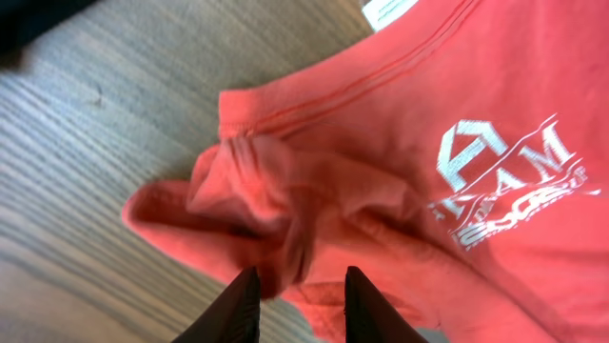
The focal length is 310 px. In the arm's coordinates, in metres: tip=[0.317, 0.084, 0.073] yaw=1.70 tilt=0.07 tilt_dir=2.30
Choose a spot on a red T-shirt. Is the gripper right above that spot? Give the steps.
Red T-shirt: pixel (406, 163)
Where the gripper would land: (294, 181)
Error right in the image ≈ 0.063 m
Error up in the image ≈ 0.004 m
Image right, in the arm's axes = (cos(yaw), sin(yaw)) = (cos(1.70), sin(1.70)) = (-0.129, 0.992)
Image up, in the arm's axes = (-sin(yaw), cos(yaw)) = (-0.992, -0.129)
Move = error right · image right + error up · image up = 0.063 · (-0.129, 0.992) + 0.004 · (-0.992, -0.129) = (-0.012, 0.062) m
Goal = tip + move = (0.317, 0.084) + (-0.012, 0.062) = (0.305, 0.146) m
Length of the move = √((-0.012)² + 0.062²) = 0.063 m
Lined up (within 0.02 m)? 0.063 ≥ 0.02, so no
